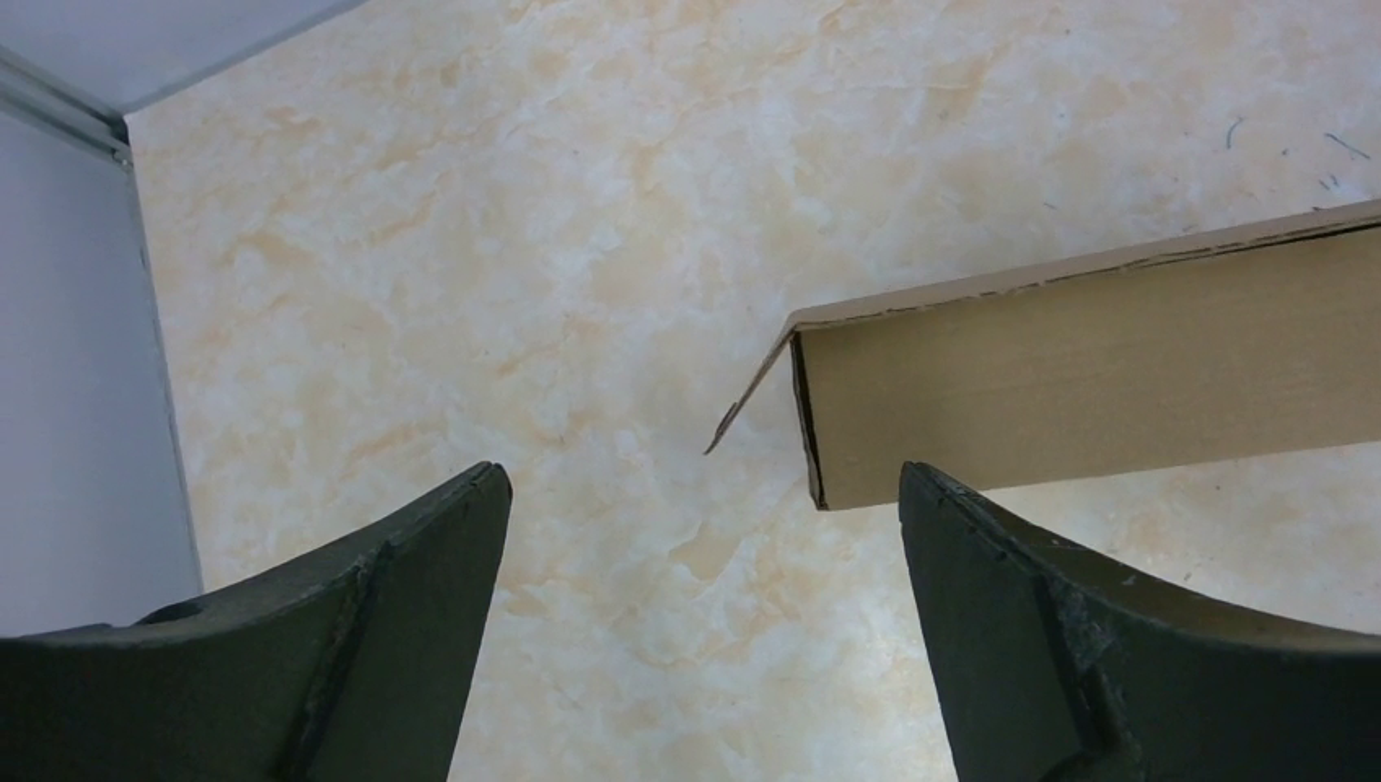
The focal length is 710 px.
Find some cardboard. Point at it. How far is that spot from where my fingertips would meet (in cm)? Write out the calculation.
Where the fingertips would meet: at (701, 483), depth ≈ 14.9 cm
Cardboard: at (1176, 351), depth ≈ 20.3 cm
Ahead = object depth − fingertip depth = 20.3 − 14.9 = 5.4 cm
Right of the fingertips ≈ 13.8 cm
Down from the fingertips ≈ -3.1 cm
Distance = √(ahead² + right² + down²) = √(5.4² + 13.8² + (-3.1)²) = 15.1 cm
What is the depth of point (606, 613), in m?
0.406
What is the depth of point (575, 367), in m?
0.436
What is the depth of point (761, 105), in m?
0.444
